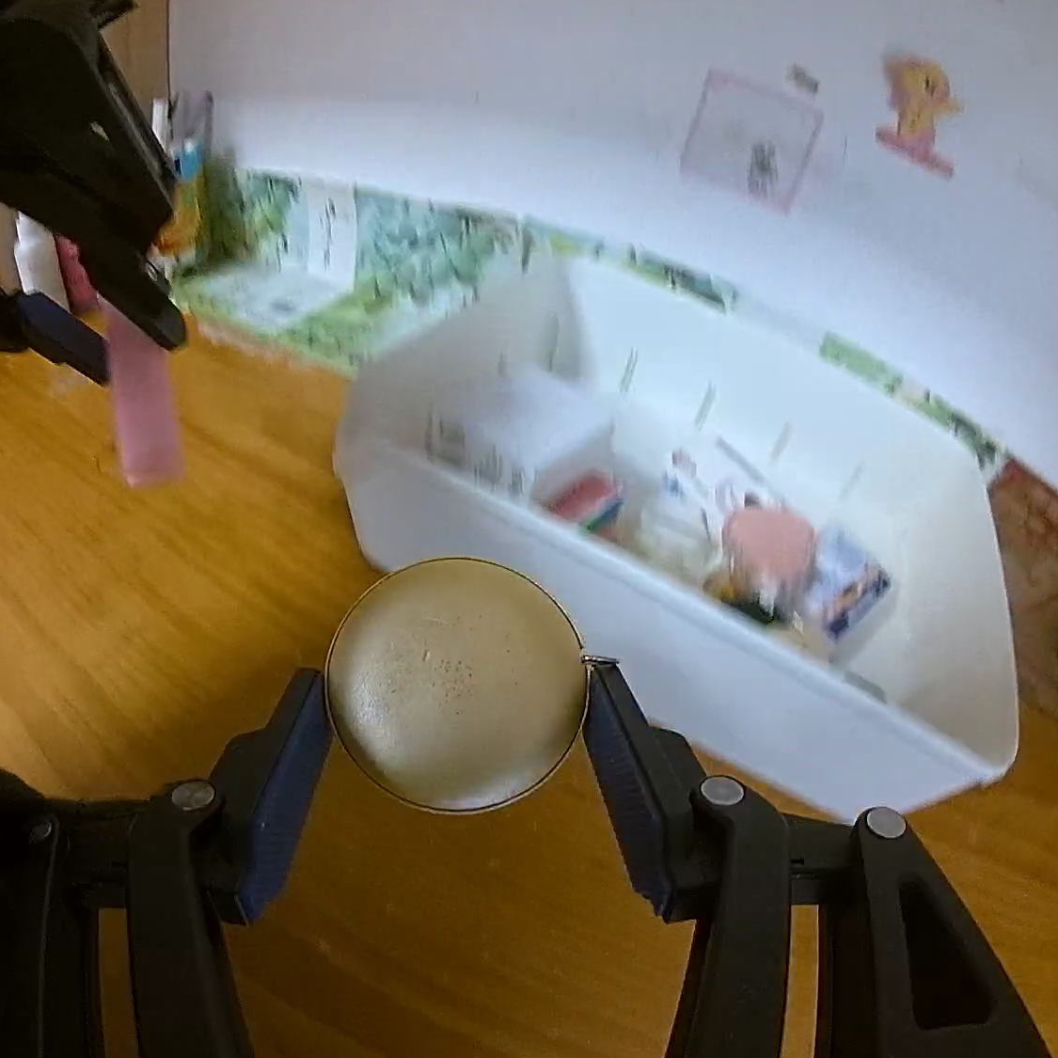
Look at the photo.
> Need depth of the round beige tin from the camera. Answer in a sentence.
The z-distance from the camera to the round beige tin is 109 millimeters.
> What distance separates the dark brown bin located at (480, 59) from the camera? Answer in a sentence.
This photo doesn't show any dark brown bin.
